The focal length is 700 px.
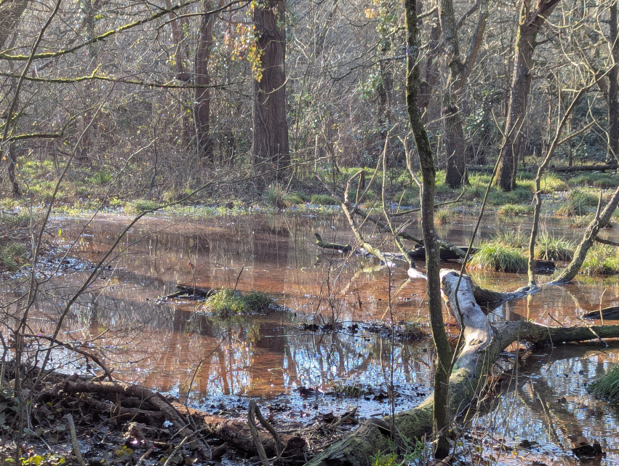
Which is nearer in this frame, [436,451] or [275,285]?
[436,451]

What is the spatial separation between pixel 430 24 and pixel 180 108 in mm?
14676

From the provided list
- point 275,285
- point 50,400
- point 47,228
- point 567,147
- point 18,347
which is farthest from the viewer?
point 567,147

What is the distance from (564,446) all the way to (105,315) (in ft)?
17.9

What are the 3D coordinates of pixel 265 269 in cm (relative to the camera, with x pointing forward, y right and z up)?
(1197, -75, -63)

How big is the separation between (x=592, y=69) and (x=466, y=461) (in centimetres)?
493

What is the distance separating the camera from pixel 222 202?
17503mm

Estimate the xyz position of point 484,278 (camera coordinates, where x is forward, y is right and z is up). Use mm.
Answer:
(11471, 2916, -752)

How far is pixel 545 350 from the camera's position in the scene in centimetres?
783

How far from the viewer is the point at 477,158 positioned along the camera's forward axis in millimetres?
28441

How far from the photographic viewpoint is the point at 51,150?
9.29 m

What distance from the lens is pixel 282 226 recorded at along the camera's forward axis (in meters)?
17.0

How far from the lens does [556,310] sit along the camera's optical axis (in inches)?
369

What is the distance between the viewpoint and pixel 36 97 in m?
8.27

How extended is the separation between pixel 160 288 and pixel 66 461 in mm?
6921

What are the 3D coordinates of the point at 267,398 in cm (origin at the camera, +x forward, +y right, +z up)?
(593, -36, -142)

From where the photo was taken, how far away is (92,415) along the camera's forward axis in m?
4.97

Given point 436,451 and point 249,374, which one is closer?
point 436,451

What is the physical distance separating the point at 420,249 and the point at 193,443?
26.4 ft

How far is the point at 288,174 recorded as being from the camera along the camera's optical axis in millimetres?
19281

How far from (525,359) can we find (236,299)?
361 cm

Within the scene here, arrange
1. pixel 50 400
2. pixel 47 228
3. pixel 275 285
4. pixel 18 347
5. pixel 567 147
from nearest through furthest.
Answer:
pixel 18 347, pixel 50 400, pixel 275 285, pixel 47 228, pixel 567 147

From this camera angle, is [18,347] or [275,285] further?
[275,285]
